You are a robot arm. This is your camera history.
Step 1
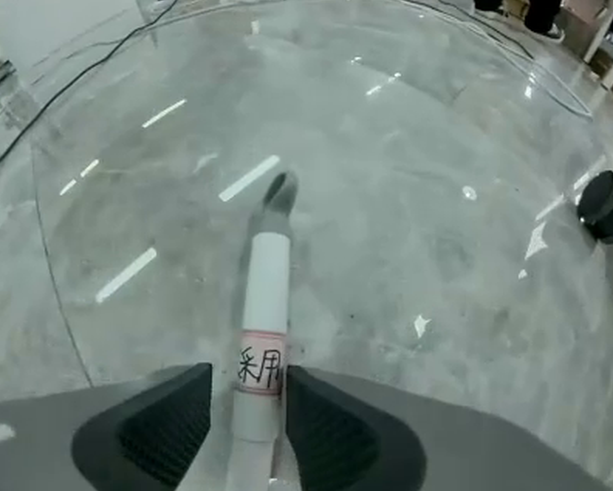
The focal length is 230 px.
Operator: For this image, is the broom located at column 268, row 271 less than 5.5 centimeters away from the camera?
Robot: No.
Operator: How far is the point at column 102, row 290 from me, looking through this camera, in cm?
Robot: 12.5 centimeters.
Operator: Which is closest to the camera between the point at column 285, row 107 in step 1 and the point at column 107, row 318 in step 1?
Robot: The point at column 107, row 318 in step 1.
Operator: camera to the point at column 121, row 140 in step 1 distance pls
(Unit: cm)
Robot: 19.1 centimeters.
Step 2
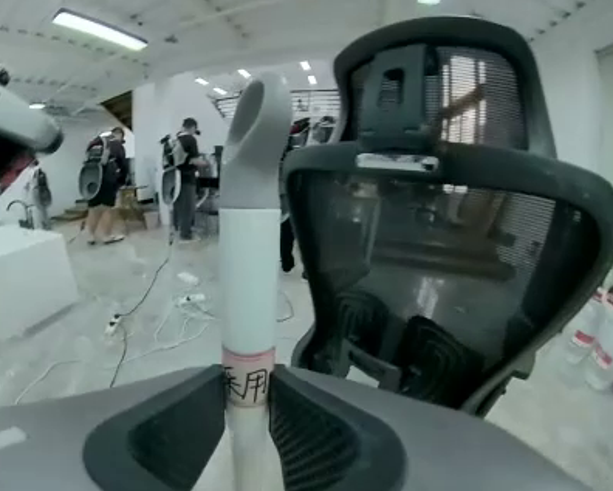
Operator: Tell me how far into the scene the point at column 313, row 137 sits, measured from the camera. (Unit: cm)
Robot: 167.4 centimeters.
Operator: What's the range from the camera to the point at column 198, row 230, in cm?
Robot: 344.3 centimeters.
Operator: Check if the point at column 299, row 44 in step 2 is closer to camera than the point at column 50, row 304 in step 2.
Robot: No.
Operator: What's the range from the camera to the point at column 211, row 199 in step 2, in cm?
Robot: 337.4 centimeters.
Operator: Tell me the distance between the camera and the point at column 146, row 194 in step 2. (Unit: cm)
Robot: 404.7 centimeters.
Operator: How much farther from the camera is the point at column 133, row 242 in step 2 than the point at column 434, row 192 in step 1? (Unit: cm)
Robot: 260.3 centimeters.
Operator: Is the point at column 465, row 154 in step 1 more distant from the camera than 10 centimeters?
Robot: Yes.
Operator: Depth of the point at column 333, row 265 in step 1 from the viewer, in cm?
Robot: 15.1 centimeters.
